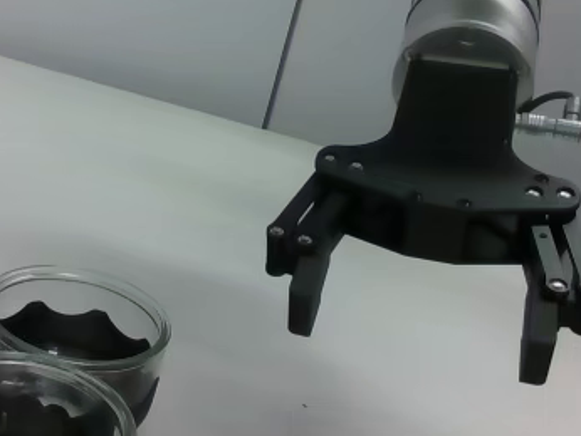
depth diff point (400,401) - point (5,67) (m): -0.329
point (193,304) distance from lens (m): 0.537
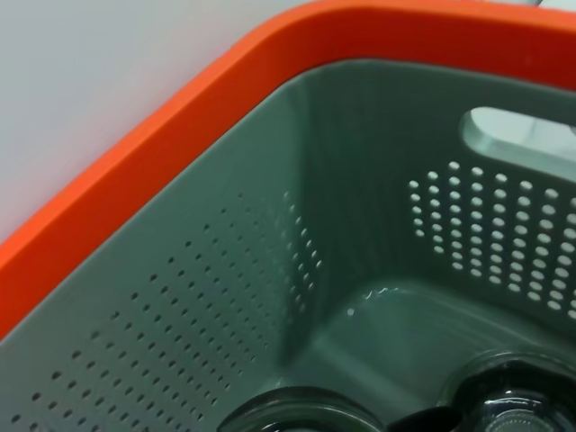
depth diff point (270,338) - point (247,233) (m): 0.054
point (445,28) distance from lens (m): 0.187
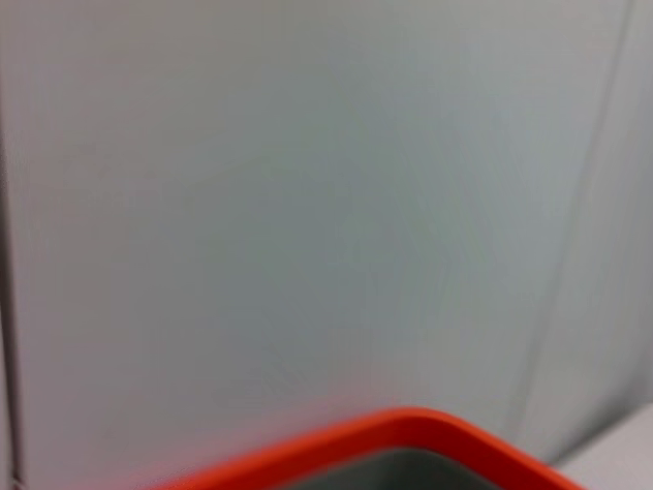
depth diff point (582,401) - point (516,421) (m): 0.102
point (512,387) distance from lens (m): 0.529
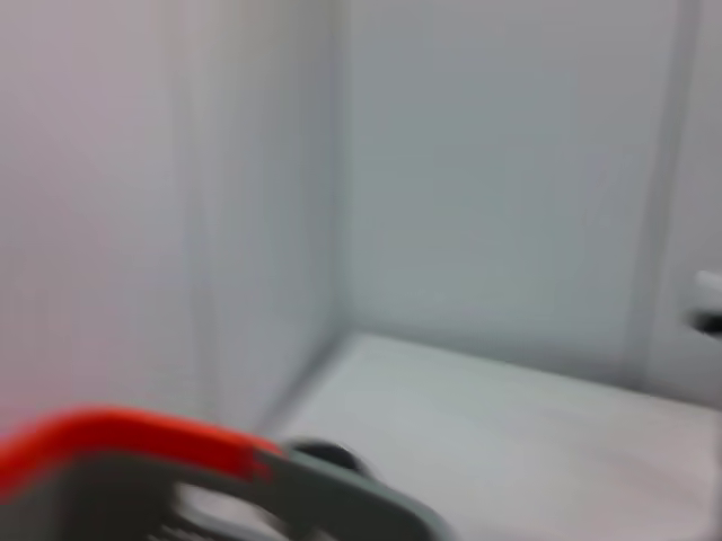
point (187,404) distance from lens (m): 0.543
